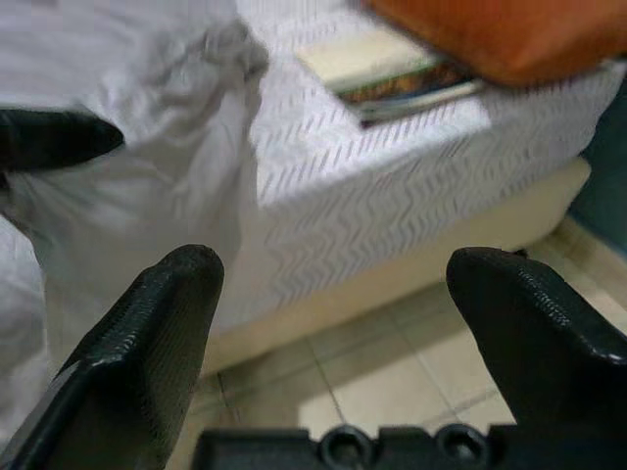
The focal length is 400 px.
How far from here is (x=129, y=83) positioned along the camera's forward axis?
535 mm

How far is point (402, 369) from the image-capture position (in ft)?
2.593

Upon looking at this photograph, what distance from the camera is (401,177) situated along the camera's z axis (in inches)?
21.18

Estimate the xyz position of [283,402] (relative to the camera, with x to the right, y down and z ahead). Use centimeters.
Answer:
(-5.6, 32.8, 76.3)

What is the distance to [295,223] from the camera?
1.681 feet

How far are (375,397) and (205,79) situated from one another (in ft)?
2.059

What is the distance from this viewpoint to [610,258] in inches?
32.89

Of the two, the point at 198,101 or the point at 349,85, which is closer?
the point at 198,101

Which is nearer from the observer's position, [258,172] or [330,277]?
[258,172]

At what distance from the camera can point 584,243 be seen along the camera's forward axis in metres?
0.879

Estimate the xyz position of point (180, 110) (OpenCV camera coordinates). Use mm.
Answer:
(-160, -149, 481)

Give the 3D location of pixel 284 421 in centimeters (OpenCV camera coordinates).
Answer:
(-5.3, 35.3, 74.1)

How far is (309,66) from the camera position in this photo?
66.0 centimetres

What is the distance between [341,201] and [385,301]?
0.315 m

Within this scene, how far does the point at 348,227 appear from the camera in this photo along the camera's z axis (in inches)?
21.81

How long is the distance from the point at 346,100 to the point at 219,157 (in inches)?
8.15

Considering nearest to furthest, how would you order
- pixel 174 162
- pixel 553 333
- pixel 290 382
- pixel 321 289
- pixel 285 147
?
pixel 553 333
pixel 174 162
pixel 285 147
pixel 321 289
pixel 290 382

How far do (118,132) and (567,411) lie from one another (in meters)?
0.223

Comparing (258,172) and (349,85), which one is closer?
(258,172)

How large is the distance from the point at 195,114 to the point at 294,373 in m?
0.539

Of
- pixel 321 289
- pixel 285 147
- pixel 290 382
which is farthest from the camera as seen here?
pixel 290 382

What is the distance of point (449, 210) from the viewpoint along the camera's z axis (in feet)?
2.044

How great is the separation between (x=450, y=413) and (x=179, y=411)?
77.6 centimetres
